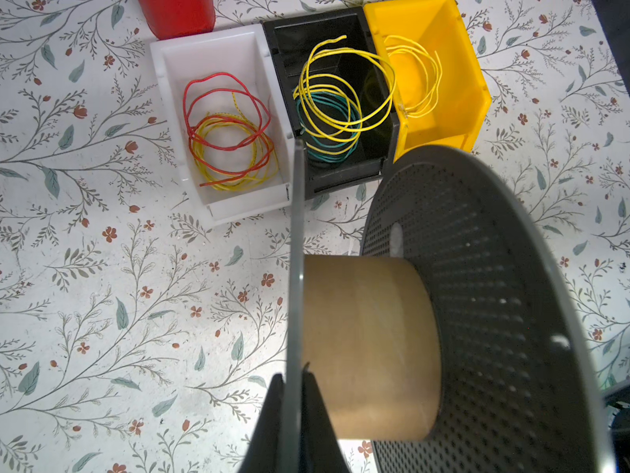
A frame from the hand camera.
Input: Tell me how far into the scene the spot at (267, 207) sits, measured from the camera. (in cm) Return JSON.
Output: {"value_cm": 31.2}
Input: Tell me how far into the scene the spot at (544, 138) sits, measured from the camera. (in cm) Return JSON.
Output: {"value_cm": 44.4}
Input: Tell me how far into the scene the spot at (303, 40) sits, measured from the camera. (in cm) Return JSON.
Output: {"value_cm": 30.8}
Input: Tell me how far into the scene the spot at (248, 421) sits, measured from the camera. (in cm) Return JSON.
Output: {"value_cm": 30.9}
